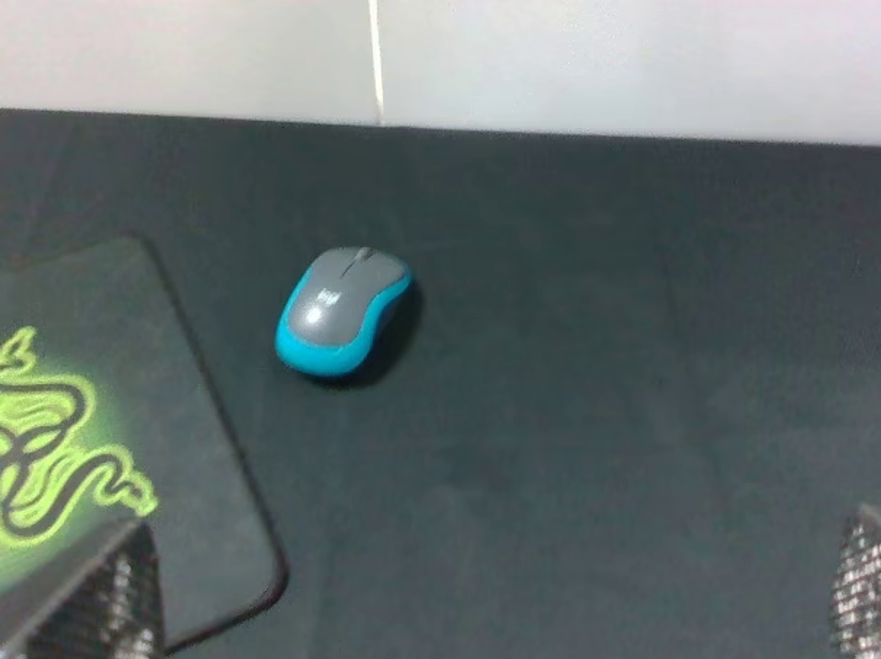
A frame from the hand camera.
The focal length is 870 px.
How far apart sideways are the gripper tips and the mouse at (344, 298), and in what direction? left by 7.0 centimetres
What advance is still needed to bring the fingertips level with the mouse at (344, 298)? 36.7 centimetres
